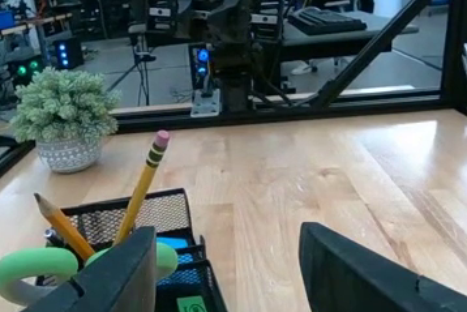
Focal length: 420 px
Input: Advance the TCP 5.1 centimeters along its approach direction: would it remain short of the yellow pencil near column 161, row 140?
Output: yes
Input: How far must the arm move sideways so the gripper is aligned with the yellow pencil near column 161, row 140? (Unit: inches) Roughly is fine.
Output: 1 left
